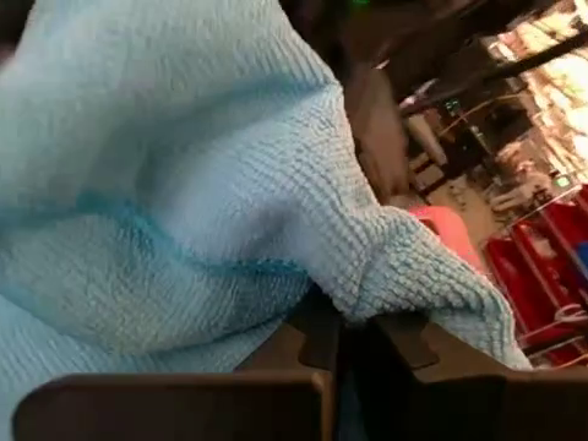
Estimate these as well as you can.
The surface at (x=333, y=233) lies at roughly 0.083 meters from the camera.
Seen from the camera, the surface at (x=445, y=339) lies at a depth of 0.066 meters.
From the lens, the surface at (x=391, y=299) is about 0.078 meters away.
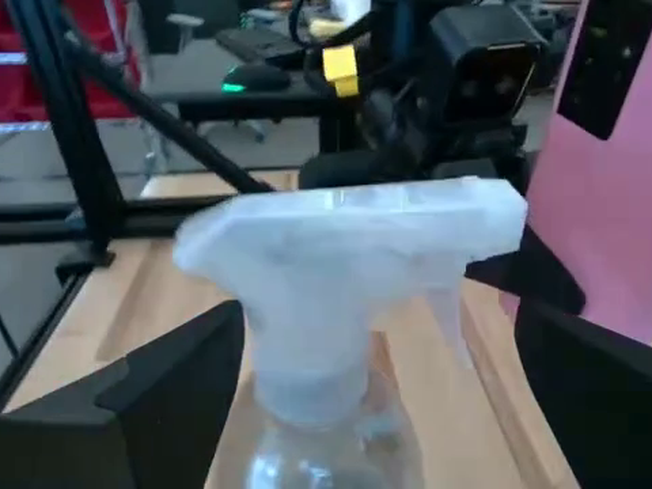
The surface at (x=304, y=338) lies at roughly 0.109 meters from the camera.
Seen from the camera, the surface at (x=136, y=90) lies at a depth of 0.478 meters.
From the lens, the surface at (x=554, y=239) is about 0.165 meters away.
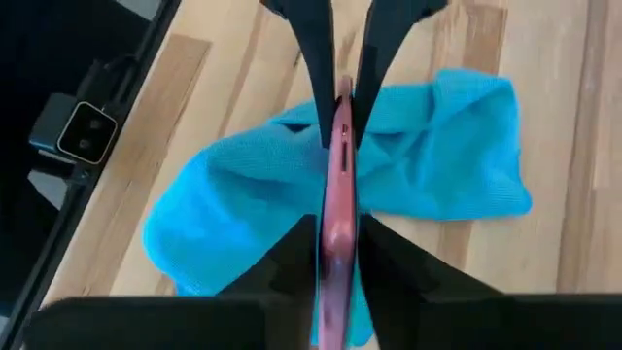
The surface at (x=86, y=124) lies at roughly 0.262 meters from the camera.
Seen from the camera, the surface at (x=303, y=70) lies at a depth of 0.298 meters.
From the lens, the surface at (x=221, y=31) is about 0.313 meters away.
